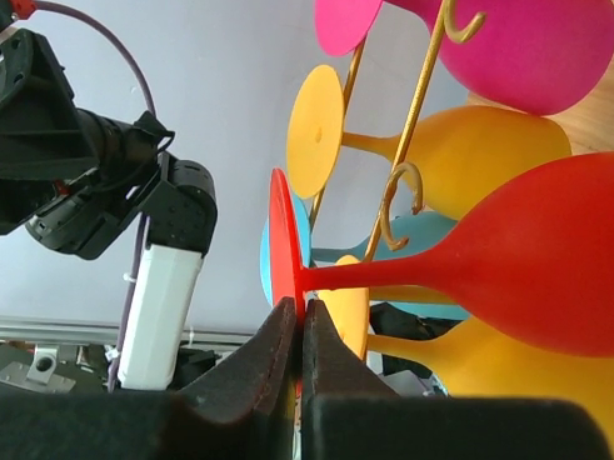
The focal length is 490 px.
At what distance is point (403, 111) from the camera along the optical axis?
2.613 feet

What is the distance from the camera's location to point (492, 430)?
0.031 m

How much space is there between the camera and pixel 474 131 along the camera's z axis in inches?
11.64

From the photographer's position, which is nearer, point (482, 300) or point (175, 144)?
point (482, 300)

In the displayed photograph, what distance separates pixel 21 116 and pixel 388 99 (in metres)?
0.584

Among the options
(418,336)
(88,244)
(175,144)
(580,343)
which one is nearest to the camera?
(580,343)

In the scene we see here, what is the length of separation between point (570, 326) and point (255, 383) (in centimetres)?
10.4

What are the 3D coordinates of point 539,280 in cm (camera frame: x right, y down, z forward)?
(6.8, 1.5, 13.9)

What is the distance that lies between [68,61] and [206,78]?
182mm

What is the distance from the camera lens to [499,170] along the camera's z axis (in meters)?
0.293

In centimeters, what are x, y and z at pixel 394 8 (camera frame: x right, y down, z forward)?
(12.8, -32.4, 71.4)

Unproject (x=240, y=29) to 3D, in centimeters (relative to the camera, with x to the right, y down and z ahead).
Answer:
(-9.2, -27.9, 68.8)

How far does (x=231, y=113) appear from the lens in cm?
74.1

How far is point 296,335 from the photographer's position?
0.116m

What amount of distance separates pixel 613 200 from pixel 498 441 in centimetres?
13.2

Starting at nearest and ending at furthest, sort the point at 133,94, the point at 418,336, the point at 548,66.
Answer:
1. the point at 548,66
2. the point at 418,336
3. the point at 133,94

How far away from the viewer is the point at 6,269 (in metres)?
0.785

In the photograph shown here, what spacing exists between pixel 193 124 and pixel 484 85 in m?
0.526

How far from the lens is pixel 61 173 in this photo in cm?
31.1

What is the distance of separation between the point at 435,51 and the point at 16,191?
0.293 metres

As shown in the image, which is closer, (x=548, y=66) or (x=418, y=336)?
(x=548, y=66)

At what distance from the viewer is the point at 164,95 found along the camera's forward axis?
0.710 m
